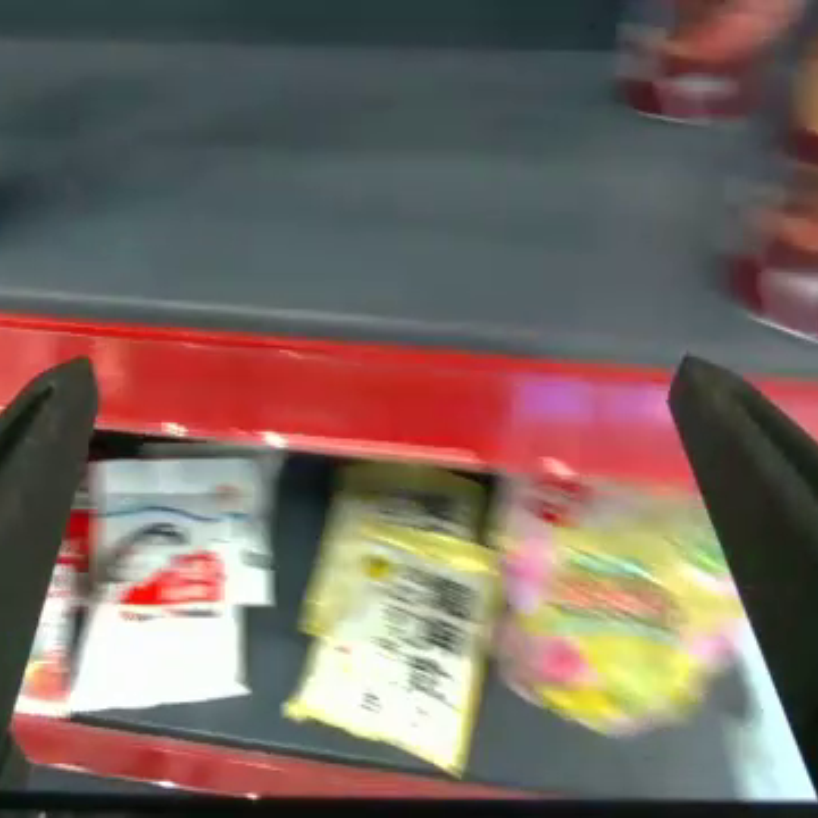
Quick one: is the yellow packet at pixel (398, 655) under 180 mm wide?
Yep
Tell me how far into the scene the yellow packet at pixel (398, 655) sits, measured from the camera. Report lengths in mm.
The distance between the lens and the yellow packet at pixel (398, 655) is 593 mm.
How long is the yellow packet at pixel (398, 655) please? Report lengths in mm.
The object referred to as the yellow packet at pixel (398, 655) is roughly 180 mm long.
